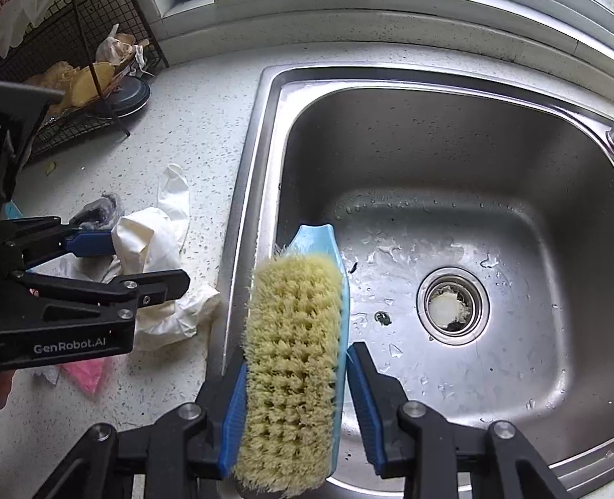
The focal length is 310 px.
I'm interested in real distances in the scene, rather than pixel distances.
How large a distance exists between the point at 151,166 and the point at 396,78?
0.838ft

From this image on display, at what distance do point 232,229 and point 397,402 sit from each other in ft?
0.52

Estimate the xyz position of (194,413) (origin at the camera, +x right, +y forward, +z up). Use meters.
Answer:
(-0.030, 0.070, -0.044)

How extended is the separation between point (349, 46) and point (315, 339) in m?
0.35

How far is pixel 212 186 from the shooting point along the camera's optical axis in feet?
0.74

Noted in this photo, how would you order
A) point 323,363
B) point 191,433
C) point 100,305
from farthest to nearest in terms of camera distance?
1. point 100,305
2. point 323,363
3. point 191,433

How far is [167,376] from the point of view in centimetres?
16.6

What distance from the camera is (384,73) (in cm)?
27.5

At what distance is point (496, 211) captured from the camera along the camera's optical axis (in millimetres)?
397

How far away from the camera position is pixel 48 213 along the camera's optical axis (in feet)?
0.81

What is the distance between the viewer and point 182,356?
17.1 cm

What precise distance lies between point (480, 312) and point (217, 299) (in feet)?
1.10

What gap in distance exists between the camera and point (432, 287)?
1.233 ft

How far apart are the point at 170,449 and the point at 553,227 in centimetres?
49.6

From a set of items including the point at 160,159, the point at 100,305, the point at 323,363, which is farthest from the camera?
the point at 160,159

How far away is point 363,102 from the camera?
0.29 m

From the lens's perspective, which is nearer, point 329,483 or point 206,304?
point 329,483

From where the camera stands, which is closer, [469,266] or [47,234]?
[47,234]

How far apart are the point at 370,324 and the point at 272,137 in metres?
0.24

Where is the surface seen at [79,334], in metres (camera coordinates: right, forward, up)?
(-0.089, 0.092, -0.031)

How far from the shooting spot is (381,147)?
13.58 inches

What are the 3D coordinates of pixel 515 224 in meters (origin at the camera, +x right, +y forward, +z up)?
(0.313, 0.386, 0.043)
